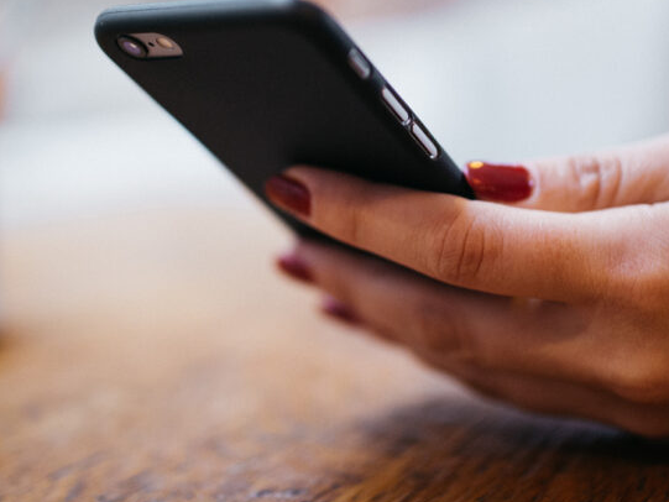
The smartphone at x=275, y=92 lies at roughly 24.0 centimetres from the camera.
